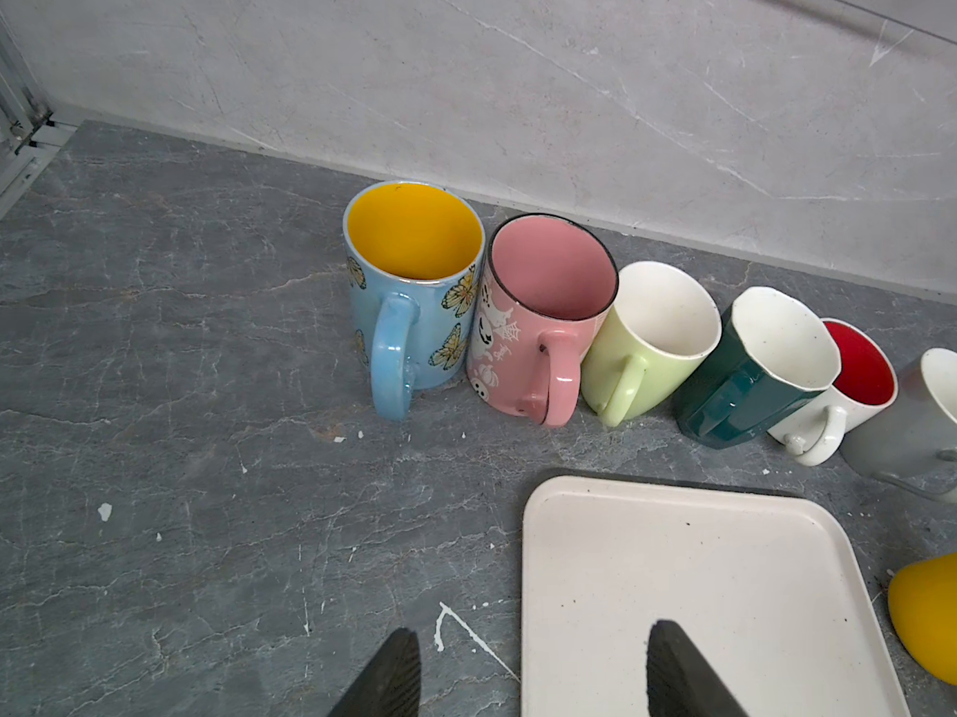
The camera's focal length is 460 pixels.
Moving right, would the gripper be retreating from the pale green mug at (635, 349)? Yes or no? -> no
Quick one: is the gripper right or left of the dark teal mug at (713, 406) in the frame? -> left
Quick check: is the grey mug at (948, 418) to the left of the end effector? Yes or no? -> no
